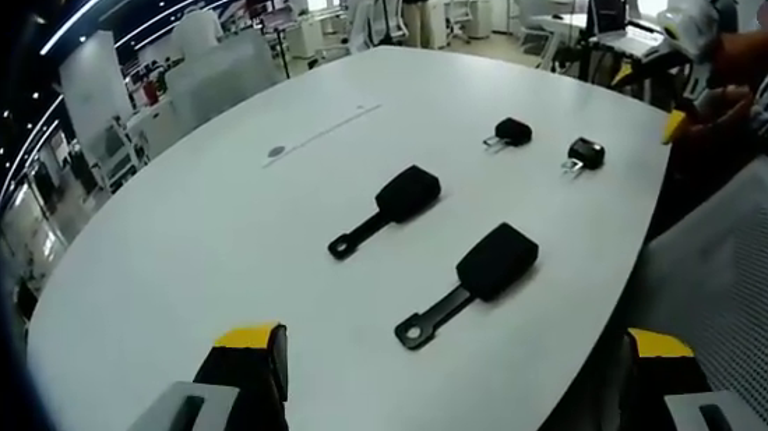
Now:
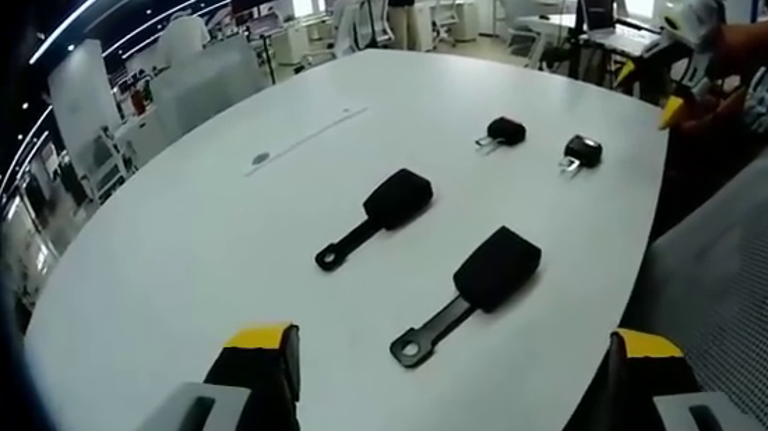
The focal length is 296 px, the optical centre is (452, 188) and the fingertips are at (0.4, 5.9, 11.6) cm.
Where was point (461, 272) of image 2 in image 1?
[463, 264]
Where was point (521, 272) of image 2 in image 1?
[519, 266]
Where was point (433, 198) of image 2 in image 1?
[441, 194]
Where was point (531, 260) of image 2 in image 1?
[529, 254]
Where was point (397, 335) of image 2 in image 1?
[401, 319]
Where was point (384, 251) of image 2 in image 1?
[393, 243]
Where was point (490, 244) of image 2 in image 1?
[491, 239]
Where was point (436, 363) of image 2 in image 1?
[437, 346]
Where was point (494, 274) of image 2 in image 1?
[494, 268]
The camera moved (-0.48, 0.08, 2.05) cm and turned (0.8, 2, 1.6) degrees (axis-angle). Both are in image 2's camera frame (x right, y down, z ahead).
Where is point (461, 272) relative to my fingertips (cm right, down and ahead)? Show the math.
Match in image 1: (463, 264)
Lens distortion: small
With the camera's turn undone = (463, 264) rotated by (-0.8, -2, -1.6) degrees = (455, 268)
Parallax in x = 455 − 461 = -6 px, too small to triangulate
Depth ≈ 25.3 cm
Right of the camera ≈ 0.8 cm
Down from the camera ≈ 7.4 cm
Offset = (right, down, depth) − fingertips = (0.8, 7.4, 25.3) − (0.4, 5.9, 11.6) = (0.4, 1.5, 13.7) cm
Would closing now pinch that exact spot? no
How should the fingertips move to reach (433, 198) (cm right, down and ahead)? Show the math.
Match in image 1: (441, 194)
Lens distortion: small
With the camera's turn undone = (441, 194) rotated by (-0.8, -2, -1.6) degrees = (431, 199)
Parallax in x = 431 − 433 = -2 px, too small to triangulate
Depth ≈ 36.3 cm
Right of the camera = (x − centre x) × depth ÷ focal length = (433 − 452) × 36.3 ÷ 296 = -2.3 cm
Down from the camera = (y − centre y) × depth ÷ focal length = (198 − 188) × 36.3 ÷ 296 = 1.2 cm
Offset = (right, down, depth) − fingertips = (-2.3, 1.2, 36.3) − (0.4, 5.9, 11.6) = (-2.7, -4.7, 24.7) cm
Would closing now pinch that exact spot? no
